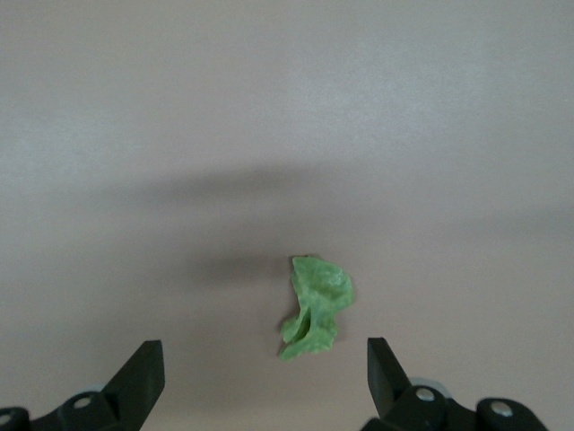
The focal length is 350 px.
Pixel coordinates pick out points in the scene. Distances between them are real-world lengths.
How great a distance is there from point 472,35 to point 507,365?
37.0 cm

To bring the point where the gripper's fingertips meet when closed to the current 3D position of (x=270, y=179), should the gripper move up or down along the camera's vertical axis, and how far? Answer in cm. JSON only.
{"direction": "up", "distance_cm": 10.1}

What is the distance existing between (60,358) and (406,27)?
1.859 feet

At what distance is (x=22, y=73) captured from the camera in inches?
14.59

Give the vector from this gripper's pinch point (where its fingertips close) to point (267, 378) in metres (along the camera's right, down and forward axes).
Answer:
(-0.016, 0.144, 0.272)

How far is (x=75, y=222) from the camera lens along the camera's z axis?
40.5 cm

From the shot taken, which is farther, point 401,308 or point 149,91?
point 401,308

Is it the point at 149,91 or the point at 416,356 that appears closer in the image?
the point at 149,91

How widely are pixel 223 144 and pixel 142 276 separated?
188mm

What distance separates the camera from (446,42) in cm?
33.7

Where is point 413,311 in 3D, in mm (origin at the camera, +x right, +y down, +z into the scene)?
(145, 110, 402)

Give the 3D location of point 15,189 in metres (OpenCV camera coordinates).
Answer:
(-0.319, -0.033, 0.401)

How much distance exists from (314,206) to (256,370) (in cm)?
22.1

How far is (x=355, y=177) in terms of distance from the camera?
373 mm

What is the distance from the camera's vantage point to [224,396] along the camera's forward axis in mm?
446

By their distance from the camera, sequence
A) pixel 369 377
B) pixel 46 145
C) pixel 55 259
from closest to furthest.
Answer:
pixel 369 377, pixel 46 145, pixel 55 259

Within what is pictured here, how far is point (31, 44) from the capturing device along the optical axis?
0.364 metres

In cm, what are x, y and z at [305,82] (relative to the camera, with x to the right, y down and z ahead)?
(1.7, -13.8, 35.4)

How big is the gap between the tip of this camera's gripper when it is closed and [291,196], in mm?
234

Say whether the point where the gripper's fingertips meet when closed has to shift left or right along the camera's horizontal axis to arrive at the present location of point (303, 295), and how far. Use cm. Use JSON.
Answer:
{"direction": "right", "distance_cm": 2.7}

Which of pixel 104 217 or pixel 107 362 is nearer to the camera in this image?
pixel 104 217

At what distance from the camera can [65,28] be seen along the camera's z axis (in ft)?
1.174

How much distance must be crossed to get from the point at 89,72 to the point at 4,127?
121 mm

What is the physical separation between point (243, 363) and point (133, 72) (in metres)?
0.359

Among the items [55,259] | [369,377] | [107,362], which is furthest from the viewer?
[107,362]

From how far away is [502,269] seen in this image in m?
0.384

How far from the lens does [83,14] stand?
1.160 ft
